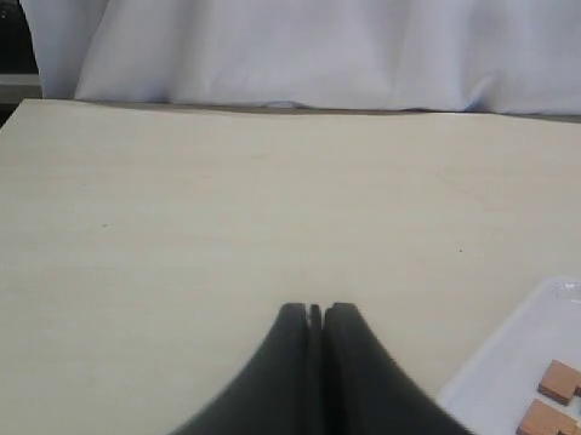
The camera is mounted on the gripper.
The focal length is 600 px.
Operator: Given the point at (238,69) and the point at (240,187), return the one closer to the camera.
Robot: The point at (240,187) is nearer.
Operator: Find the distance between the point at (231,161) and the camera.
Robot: About 22.6 inches from the camera.
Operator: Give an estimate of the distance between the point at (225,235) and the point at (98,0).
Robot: roughly 13.1 inches
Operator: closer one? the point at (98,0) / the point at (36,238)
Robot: Pretty sure it's the point at (36,238).
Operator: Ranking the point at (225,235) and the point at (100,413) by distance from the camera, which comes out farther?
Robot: the point at (225,235)
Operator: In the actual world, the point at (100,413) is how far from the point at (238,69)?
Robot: Looks like 16.3 inches.
